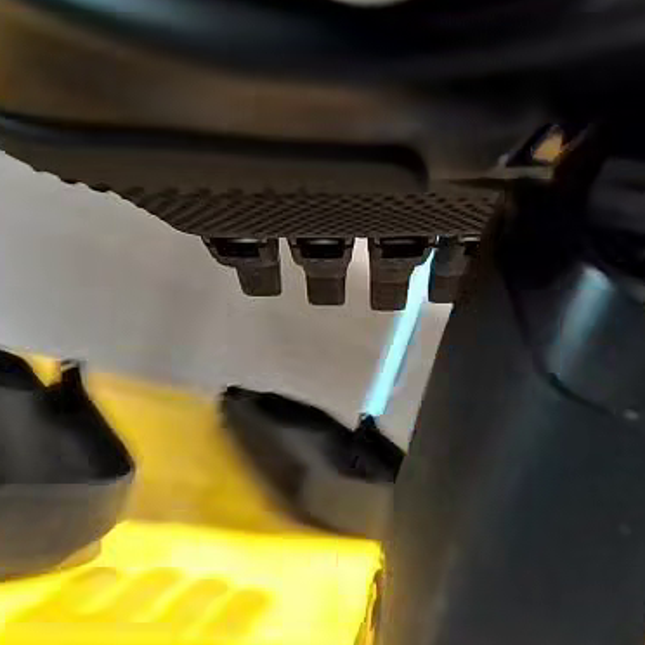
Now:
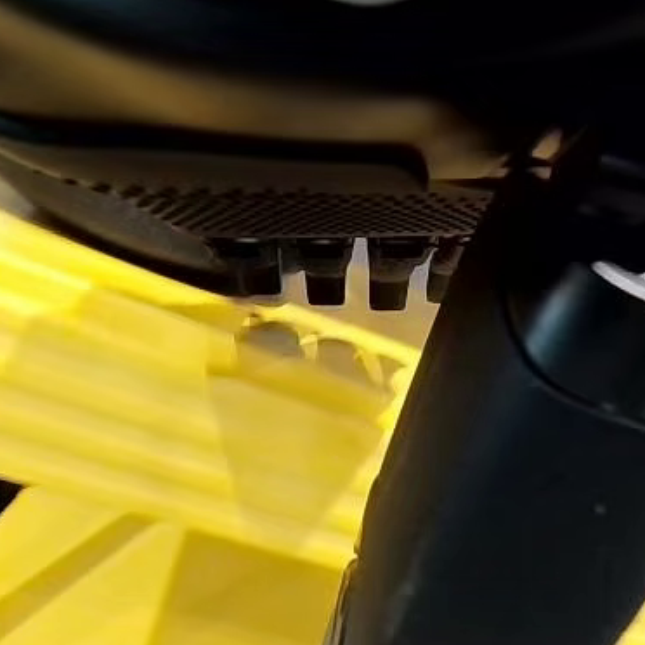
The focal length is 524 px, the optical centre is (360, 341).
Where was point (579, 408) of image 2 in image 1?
on the gripper
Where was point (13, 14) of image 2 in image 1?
on the gripper
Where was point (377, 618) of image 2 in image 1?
on the gripper
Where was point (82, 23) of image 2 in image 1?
on the gripper
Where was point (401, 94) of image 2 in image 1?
on the gripper
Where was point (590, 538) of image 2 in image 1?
on the gripper
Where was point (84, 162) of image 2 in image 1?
on the gripper
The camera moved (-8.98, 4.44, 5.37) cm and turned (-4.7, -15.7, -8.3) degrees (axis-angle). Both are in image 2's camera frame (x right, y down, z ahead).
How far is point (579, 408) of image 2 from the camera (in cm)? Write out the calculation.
Match in image 1: it moves with the camera, so can't triangulate
Depth ≈ 6.5 cm
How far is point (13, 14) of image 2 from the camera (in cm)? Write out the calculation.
Match in image 1: it moves with the camera, so can't triangulate
Depth ≈ 4.9 cm
